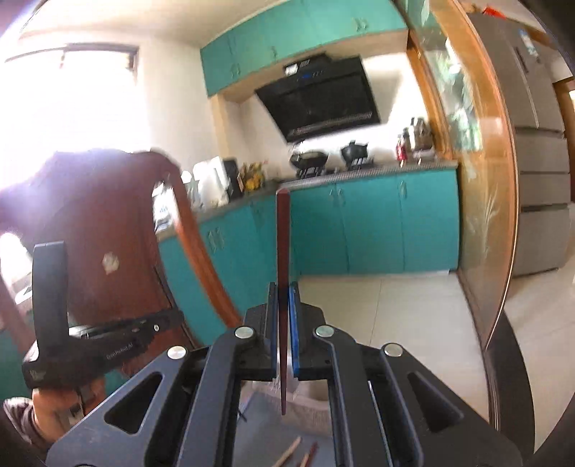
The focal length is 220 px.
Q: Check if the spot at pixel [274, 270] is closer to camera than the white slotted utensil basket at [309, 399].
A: No
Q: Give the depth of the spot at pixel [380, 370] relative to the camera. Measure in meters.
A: 0.061 m
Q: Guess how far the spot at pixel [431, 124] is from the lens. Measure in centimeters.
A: 136.8 cm
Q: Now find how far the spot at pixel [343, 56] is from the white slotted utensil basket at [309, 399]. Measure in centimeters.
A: 211.6 cm
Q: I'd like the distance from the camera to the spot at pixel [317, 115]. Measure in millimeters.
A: 1654 mm
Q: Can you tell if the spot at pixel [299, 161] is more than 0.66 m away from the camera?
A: Yes
